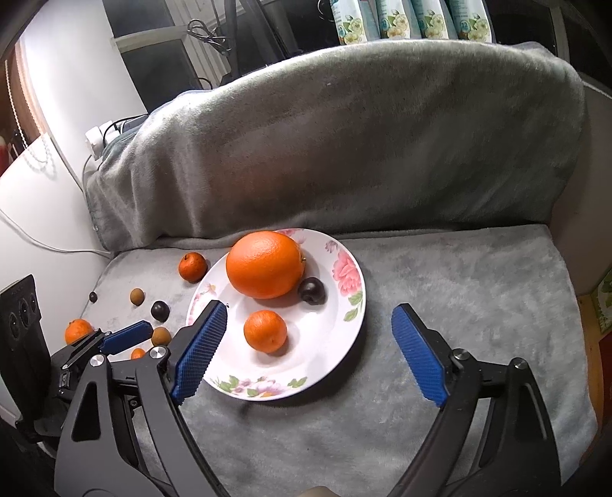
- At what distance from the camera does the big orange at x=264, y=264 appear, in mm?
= 196
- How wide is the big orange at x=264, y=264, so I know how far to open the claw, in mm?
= 74
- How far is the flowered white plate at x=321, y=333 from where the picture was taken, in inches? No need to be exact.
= 7
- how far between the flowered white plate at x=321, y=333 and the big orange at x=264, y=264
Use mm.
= 75
